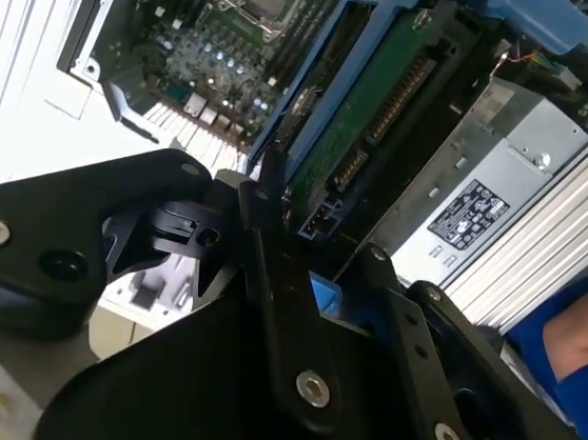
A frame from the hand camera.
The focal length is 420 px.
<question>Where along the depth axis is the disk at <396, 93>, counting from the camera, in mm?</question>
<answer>113</answer>
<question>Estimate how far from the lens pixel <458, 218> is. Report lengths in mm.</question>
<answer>400</answer>
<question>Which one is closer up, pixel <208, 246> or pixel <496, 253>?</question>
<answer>pixel <208, 246></answer>
